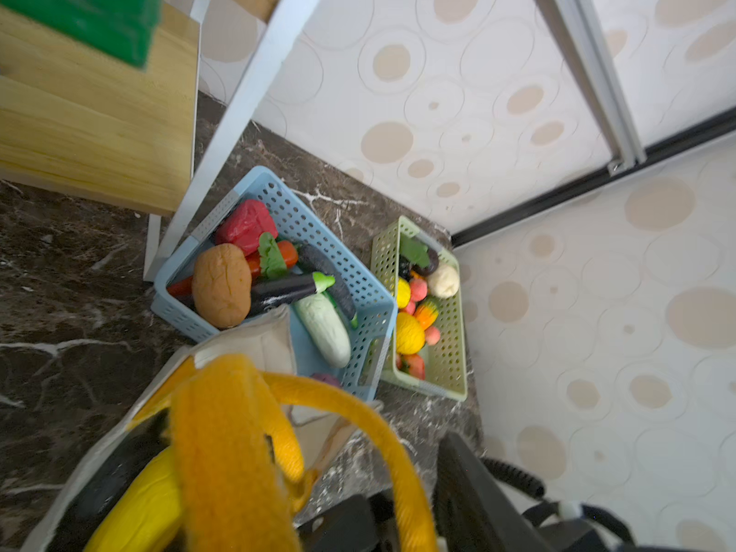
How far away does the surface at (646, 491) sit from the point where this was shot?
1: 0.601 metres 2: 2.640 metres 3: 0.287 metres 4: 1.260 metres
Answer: 1
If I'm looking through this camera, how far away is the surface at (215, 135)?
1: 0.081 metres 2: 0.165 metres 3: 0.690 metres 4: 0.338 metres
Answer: 2
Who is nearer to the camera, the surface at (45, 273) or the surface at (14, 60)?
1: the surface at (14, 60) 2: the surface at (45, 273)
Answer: 1
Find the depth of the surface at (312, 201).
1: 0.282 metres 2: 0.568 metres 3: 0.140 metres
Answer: 2
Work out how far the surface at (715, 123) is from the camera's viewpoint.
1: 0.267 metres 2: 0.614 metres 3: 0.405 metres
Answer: 2
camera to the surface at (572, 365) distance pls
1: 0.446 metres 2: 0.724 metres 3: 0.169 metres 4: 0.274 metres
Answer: 2
